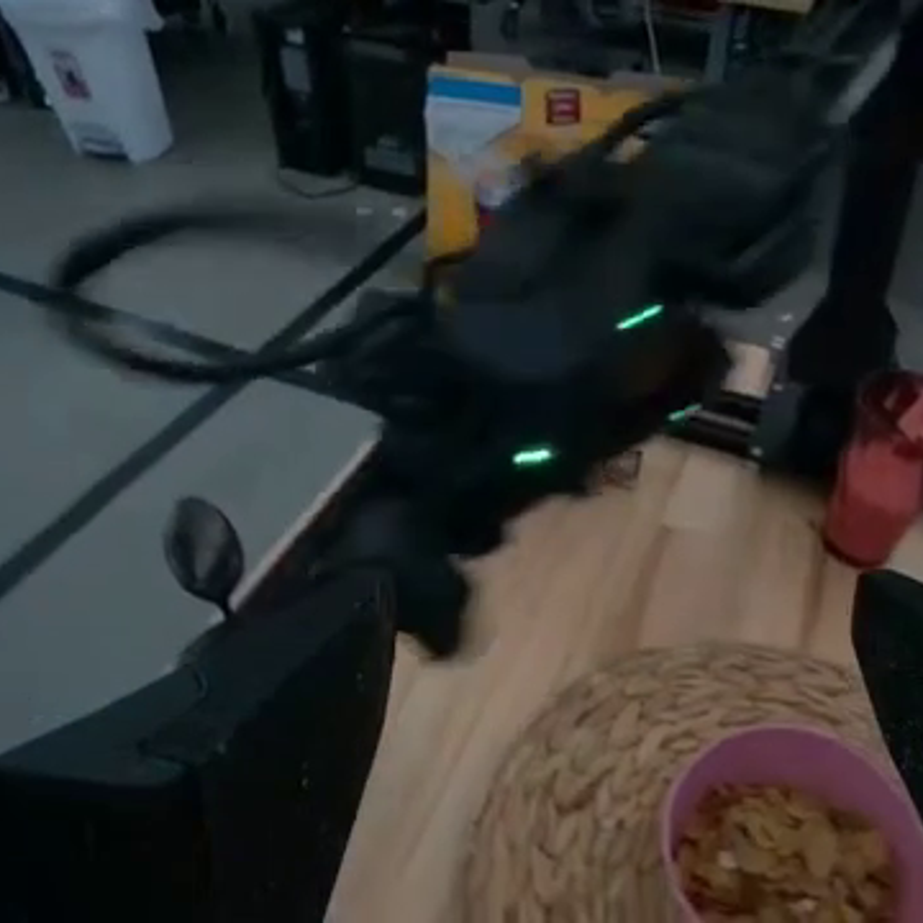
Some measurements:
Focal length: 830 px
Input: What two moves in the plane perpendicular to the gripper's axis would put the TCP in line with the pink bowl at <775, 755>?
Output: right by 4.6 inches and down by 11.3 inches
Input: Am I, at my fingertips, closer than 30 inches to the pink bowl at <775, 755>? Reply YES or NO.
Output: YES
